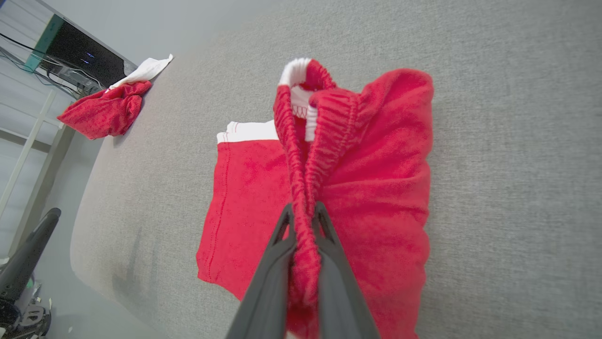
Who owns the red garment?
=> Can't tell from the photo.
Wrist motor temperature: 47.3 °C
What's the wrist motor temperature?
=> 47.3 °C
Which of point (x=284, y=36) and point (x=347, y=173) is the camera farther from?
=> Point (x=284, y=36)
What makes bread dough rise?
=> Yeast, usually.
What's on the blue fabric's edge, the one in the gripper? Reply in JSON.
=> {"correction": "The fabric in the gripper is red, not blue", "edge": "white trim"}
Answer this for the image: the garment located at (x=244, y=188) closer to the camera than point (x=455, y=297)?
=> No
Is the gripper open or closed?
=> Closed on the fabric.
